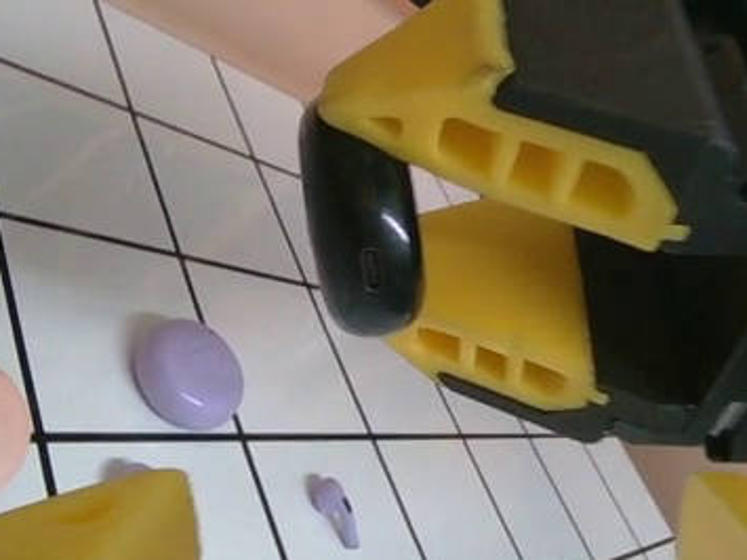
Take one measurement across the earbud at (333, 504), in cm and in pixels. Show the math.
Actual size ≈ 3.0 cm
Endpoints: (316, 483), (359, 535)
Size in the image = √((359 − 316)² + (535 − 483)²) = 67 px
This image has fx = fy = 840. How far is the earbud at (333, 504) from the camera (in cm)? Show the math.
Distance = focal length × actual size / size in the image = 840 × 3.0 / 67 = 37.6 cm
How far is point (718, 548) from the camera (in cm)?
8.0
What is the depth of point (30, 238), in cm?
34.3
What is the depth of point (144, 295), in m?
0.377
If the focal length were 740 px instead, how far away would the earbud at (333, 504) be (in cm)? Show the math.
Distance = focal length × actual size / size in the image = 740 × 3.0 / 67 = 33.1 cm
